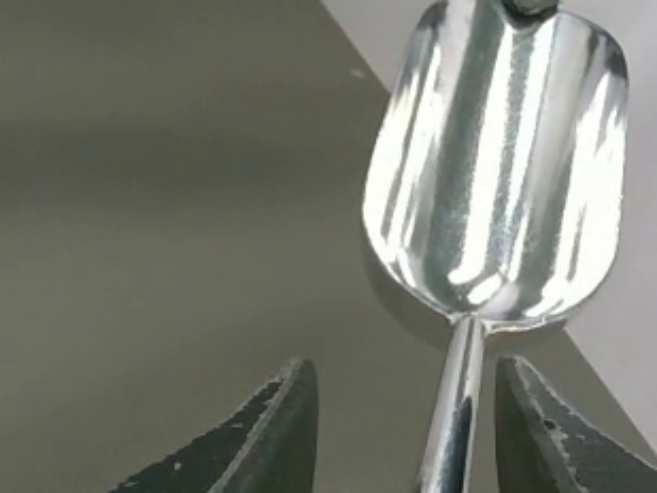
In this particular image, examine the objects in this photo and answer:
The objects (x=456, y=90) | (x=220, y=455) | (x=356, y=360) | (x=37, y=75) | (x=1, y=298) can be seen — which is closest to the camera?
(x=220, y=455)

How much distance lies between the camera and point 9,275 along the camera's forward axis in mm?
460

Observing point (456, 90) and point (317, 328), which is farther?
point (317, 328)

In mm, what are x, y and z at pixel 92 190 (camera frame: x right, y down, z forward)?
(-142, -34, 529)

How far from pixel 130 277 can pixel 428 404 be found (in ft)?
0.66

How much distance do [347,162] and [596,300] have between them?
22.6 centimetres

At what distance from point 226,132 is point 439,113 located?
43.8cm

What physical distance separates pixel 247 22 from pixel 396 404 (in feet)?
1.28

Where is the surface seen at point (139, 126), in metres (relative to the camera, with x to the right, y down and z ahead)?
(-0.127, -0.081, 0.589)

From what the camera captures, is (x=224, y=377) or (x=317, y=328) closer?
(x=224, y=377)

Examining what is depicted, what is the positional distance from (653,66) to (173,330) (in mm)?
379

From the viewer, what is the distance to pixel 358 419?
500mm

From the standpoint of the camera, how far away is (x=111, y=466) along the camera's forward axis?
0.41 m

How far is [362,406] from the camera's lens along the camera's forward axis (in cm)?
50.7

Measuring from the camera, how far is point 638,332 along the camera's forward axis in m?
0.61

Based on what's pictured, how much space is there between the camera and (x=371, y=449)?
0.49 meters

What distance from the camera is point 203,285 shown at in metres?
0.52

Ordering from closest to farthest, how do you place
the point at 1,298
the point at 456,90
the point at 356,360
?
the point at 456,90 < the point at 1,298 < the point at 356,360

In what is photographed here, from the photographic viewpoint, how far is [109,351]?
455 mm

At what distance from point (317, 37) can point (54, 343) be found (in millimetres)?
445

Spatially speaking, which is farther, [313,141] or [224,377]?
[313,141]

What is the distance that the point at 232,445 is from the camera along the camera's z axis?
0.10 meters

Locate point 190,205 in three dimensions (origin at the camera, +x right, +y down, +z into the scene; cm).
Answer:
(-8.8, -2.7, 55.8)
